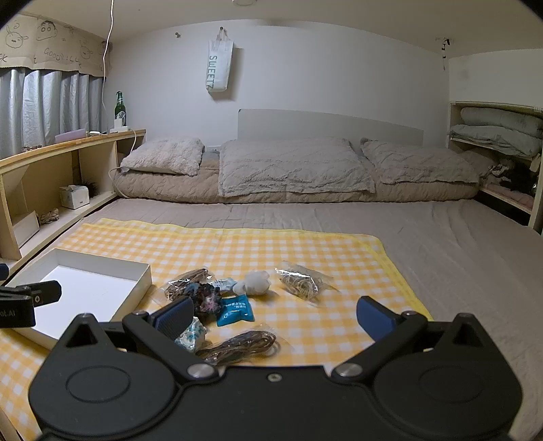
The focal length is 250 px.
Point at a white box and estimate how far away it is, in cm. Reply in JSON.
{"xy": [108, 288], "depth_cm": 45.6}
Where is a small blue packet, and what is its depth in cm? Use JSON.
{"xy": [236, 308], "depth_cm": 43.1}
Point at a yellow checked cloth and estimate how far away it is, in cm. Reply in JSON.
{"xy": [325, 334], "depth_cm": 39.6}
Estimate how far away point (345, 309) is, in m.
0.461
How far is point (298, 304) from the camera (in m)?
0.472
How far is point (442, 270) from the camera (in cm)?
57.8
